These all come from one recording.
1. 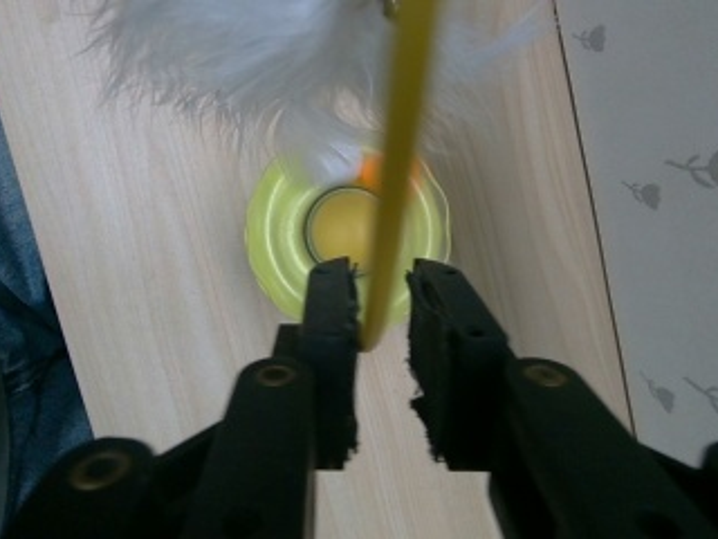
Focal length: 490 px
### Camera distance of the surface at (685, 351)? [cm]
Approximately 21.7 cm

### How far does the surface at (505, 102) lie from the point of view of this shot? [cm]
Approximately 25.9 cm

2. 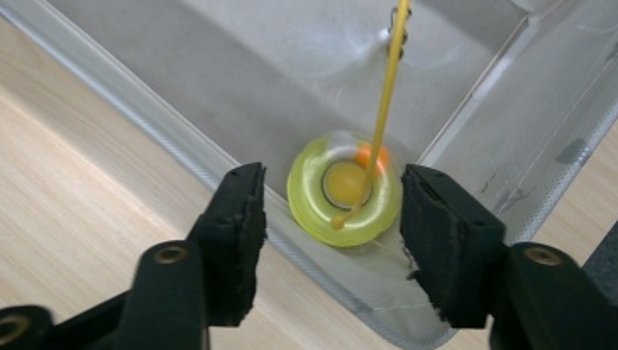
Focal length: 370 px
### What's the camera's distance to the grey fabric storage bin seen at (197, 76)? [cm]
Approximately 33.8 cm

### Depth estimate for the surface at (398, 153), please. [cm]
Approximately 32.8 cm

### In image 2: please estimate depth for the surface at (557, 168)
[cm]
Approximately 13.6 cm

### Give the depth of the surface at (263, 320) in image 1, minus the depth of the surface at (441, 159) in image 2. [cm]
-6.5 cm

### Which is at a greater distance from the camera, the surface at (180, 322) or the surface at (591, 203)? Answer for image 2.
The surface at (591, 203)

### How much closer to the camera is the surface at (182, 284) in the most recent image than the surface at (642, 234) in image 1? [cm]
16.4 cm

